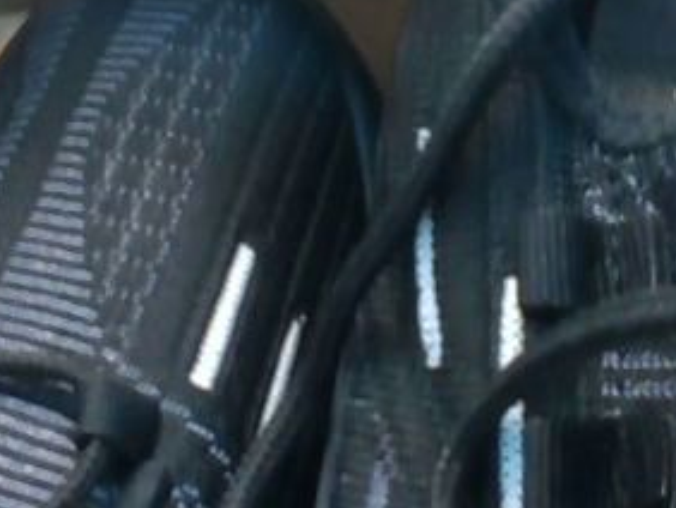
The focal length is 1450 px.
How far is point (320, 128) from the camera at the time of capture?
22.1 centimetres

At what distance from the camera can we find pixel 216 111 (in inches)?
8.43

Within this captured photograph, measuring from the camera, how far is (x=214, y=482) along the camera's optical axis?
0.588 ft

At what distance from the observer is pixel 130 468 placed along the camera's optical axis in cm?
17.4

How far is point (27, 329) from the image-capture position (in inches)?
7.29

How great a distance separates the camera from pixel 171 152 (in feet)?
0.68

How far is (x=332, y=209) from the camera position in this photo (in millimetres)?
215

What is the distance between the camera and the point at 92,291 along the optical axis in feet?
0.62

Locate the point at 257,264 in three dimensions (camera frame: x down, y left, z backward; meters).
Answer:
(0.001, 0.011, -0.199)

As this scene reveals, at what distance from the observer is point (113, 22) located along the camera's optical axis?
23.0 cm

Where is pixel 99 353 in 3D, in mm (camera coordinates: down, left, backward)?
(13, 30, -183)

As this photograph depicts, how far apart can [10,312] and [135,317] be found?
1.6cm

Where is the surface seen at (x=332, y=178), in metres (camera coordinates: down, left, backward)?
(-0.011, 0.001, -0.218)
